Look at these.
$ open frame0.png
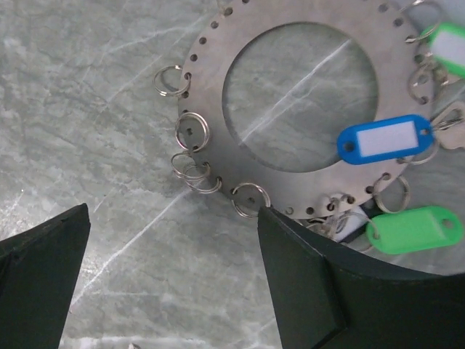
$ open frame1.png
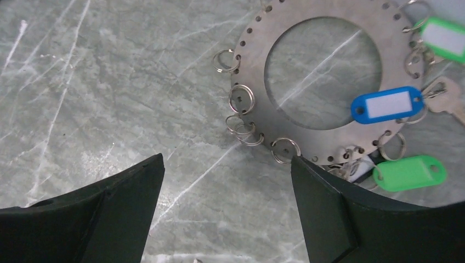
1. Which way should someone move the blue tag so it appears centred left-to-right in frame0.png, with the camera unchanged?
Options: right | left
left
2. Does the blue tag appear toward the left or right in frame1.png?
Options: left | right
right
